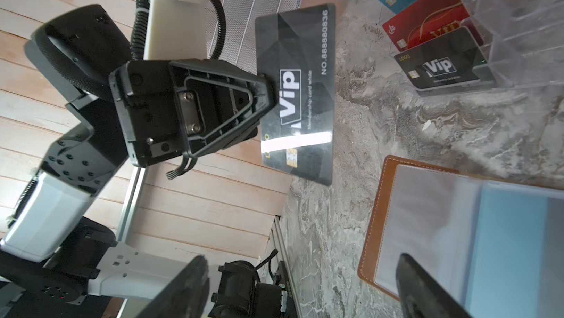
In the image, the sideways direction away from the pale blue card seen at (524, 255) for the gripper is left.
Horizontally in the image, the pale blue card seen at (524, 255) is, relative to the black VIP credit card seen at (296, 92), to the right.
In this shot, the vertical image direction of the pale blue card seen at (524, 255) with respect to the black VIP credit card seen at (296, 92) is down.
